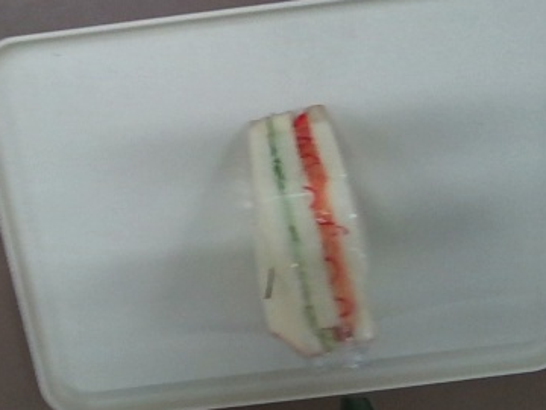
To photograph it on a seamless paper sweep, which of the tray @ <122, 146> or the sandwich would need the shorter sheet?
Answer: The sandwich
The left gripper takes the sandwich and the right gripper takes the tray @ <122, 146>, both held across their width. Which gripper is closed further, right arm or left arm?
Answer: Left arm
